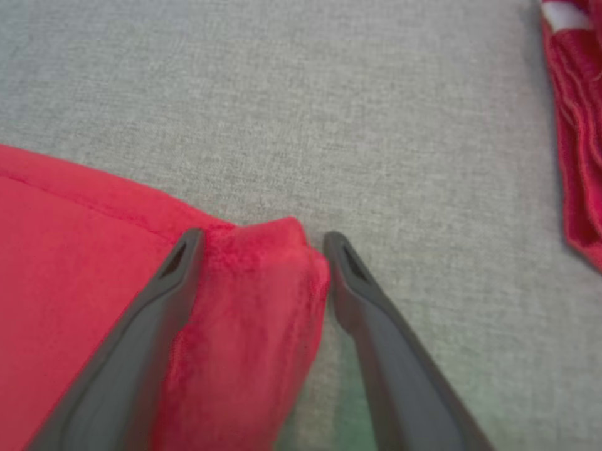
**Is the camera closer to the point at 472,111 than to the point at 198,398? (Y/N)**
N

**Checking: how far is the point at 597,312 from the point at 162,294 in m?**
That's roughly 0.129 metres.

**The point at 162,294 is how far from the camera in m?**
0.075 metres, roughly.

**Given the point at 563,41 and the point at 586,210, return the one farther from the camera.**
The point at 563,41 is more distant.

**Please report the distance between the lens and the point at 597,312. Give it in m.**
Roughly 0.100 metres.

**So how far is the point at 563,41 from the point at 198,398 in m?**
It comes to 0.185 metres.

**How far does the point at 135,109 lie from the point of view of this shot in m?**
It's about 0.113 metres away.

